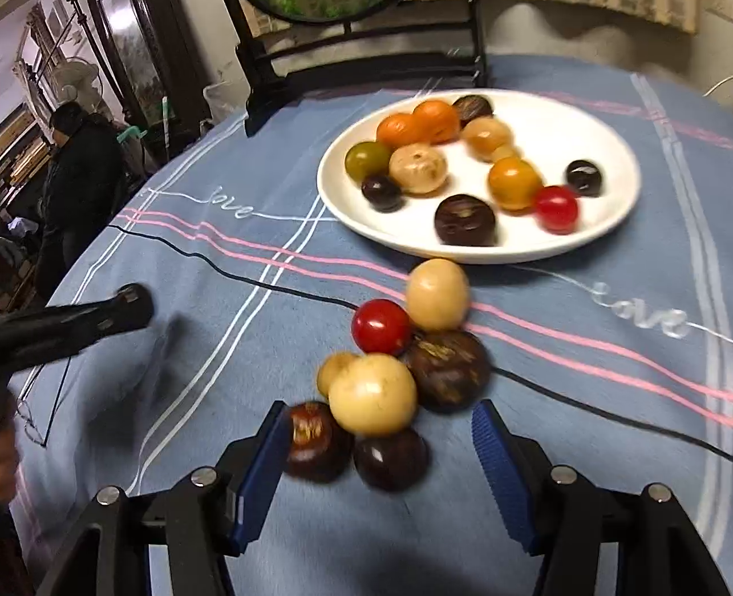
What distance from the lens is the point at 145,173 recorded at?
5.717 ft

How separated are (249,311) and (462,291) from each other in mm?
151

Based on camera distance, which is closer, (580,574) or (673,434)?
(580,574)

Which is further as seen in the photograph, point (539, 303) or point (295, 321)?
point (295, 321)

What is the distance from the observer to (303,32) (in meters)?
1.005

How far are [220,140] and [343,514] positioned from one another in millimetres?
546

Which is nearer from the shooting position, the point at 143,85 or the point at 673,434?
the point at 673,434

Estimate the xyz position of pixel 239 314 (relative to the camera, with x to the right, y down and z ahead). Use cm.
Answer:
(-9.3, 1.2, 24.5)

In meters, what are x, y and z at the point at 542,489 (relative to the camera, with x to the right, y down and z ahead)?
(0.042, 0.045, 0.067)

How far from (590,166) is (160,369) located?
0.355 m

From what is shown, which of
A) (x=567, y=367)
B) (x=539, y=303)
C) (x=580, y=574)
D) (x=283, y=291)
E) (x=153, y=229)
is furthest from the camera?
(x=153, y=229)

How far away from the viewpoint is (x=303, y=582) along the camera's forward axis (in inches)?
4.84

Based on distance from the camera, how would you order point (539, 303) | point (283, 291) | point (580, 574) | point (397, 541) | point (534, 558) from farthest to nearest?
point (283, 291), point (539, 303), point (397, 541), point (534, 558), point (580, 574)

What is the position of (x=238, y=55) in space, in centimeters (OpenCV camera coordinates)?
(-20.2, -37.8, 42.2)

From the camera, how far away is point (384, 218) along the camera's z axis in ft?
0.832

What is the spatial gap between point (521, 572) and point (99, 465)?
28.3cm

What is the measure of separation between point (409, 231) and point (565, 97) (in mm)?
293

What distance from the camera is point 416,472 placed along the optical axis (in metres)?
0.140

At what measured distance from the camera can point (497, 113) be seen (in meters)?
0.305

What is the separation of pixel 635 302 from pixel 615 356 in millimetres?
43

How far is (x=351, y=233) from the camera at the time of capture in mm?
263

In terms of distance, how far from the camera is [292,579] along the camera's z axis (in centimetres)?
12.4

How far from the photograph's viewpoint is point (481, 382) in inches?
6.07
